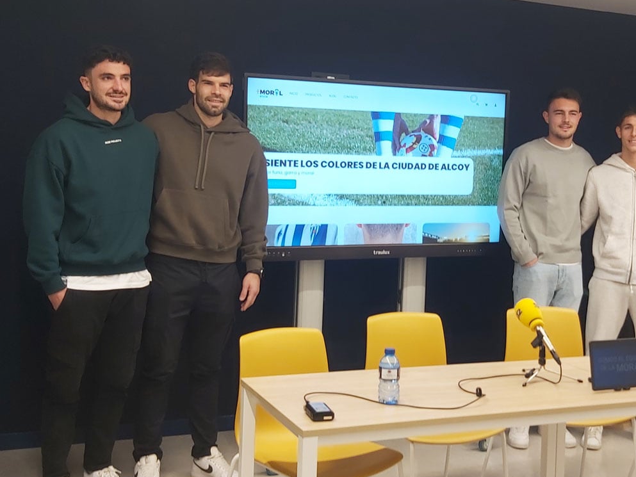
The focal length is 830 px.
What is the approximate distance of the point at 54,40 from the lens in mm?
4249

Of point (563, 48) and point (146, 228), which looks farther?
point (563, 48)

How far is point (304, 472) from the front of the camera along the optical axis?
7.44 ft

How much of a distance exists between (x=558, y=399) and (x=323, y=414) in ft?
2.64

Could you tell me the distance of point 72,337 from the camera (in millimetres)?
3515

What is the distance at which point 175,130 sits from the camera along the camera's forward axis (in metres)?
3.81

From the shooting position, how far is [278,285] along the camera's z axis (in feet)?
15.8

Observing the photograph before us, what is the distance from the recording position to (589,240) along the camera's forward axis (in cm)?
550

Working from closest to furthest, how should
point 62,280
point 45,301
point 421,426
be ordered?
point 421,426, point 62,280, point 45,301

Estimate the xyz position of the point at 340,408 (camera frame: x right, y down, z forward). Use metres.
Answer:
(0.07, 0.50, 2.46)

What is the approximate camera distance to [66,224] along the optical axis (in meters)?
3.52

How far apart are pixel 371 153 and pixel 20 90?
179 centimetres

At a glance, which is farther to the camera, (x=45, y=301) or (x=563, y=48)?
(x=563, y=48)

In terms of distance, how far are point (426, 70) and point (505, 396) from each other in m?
2.84

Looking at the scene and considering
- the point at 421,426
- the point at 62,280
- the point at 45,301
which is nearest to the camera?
the point at 421,426

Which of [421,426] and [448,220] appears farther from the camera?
[448,220]

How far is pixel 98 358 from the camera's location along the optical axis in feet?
12.2

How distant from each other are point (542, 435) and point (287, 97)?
217cm

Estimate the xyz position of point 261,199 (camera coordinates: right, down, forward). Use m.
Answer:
(-0.27, -0.19, 3.99)

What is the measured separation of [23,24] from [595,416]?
3.26 meters

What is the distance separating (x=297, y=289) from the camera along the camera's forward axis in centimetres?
441

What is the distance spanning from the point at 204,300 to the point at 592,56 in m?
3.20

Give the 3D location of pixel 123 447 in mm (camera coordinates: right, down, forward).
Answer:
(-1003, 1088, 4412)
